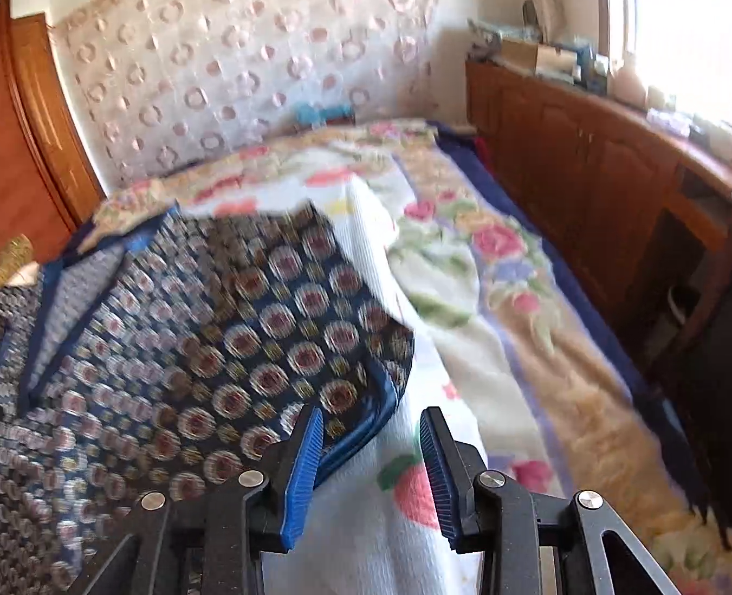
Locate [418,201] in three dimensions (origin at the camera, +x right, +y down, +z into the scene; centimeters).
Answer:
(11.6, -21.9, 72.9)

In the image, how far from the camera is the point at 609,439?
31.5cm

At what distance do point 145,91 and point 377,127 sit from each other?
1.494 meters

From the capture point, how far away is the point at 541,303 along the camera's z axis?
48.0cm

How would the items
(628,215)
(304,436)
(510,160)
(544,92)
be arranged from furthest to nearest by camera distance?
(510,160)
(544,92)
(628,215)
(304,436)

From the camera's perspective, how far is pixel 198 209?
0.867 metres

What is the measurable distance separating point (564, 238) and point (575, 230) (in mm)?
84

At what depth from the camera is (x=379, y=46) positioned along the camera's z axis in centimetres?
147.2

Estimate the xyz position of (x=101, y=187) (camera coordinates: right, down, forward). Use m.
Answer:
(-1.789, -0.806, 1.659)

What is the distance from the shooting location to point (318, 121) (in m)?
1.611

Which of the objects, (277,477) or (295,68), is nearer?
(277,477)

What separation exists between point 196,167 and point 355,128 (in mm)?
651

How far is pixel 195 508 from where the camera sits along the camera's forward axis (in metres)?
0.061

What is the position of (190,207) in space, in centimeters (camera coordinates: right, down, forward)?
(-53.0, -28.6, 89.6)

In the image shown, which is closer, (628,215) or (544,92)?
(628,215)

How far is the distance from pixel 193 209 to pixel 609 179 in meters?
1.284

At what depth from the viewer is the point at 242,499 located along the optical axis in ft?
0.203

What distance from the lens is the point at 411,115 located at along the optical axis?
1777 mm

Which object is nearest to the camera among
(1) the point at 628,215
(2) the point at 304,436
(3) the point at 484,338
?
(2) the point at 304,436

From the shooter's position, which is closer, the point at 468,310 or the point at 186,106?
the point at 468,310

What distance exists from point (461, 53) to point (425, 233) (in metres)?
1.671

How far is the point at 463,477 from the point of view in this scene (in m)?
0.074

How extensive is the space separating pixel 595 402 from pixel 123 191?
1646 mm
